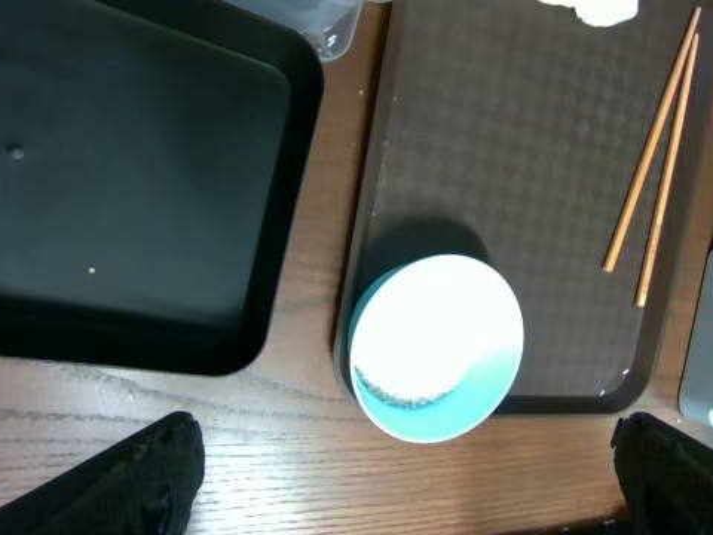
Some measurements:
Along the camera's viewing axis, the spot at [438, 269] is 30.8 cm out.
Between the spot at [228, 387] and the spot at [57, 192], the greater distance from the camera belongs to the spot at [228, 387].
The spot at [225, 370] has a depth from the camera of 27.9 cm.
